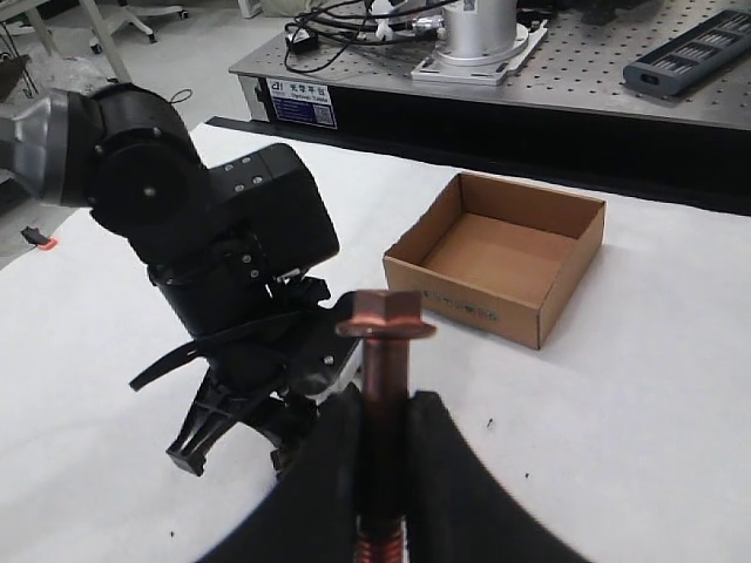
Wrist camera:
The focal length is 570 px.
The cardboard box is roughly 16 cm across.
